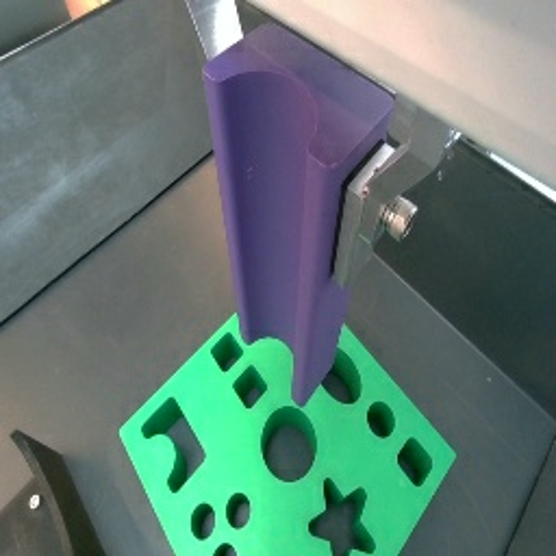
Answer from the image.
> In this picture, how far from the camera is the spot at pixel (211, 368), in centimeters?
35.1 centimeters
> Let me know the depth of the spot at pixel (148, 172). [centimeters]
51.3 centimeters
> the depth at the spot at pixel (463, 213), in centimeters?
34.0 centimeters
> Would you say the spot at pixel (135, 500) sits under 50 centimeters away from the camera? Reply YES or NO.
YES
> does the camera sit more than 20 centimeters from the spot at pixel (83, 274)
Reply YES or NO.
YES
